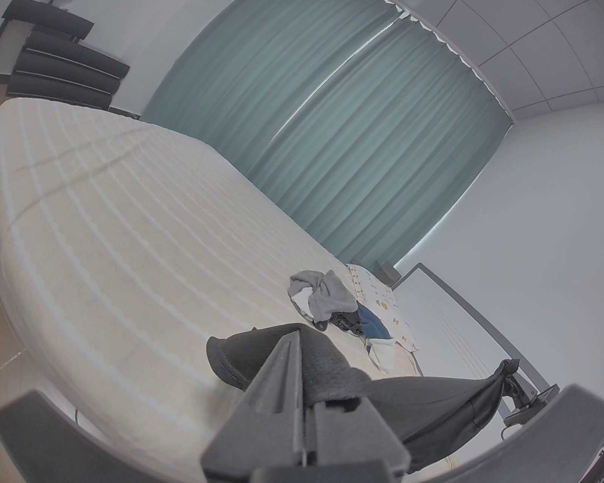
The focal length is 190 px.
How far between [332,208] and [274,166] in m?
0.658

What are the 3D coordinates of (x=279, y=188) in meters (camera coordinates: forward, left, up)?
(1.765, 0.211, 0.495)

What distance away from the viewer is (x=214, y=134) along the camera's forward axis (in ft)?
5.473

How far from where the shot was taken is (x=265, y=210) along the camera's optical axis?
1.180 meters

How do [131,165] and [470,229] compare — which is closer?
[131,165]

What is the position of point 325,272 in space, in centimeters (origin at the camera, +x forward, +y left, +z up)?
(108.1, -12.9, -17.2)

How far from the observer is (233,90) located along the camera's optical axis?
5.028 feet

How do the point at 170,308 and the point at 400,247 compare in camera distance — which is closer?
the point at 170,308

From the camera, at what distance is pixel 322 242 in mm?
1858

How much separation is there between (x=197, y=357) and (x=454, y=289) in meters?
1.364

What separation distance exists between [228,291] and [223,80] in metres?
2.112

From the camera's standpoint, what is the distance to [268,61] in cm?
142.7

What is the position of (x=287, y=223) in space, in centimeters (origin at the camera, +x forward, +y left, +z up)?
(133.5, 10.0, 12.7)

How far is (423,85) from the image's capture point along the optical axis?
133.2 centimetres

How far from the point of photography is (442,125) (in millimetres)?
1417

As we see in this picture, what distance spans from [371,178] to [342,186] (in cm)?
27.5

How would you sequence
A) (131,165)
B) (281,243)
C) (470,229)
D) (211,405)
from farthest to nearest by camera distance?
(470,229)
(281,243)
(131,165)
(211,405)

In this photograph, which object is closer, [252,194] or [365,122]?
[252,194]

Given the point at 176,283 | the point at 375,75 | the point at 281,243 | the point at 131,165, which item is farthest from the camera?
the point at 375,75

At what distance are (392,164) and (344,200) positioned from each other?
55.8cm

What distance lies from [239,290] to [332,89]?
1850mm

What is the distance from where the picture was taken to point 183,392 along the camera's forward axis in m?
0.209

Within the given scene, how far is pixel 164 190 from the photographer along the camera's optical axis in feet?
1.747
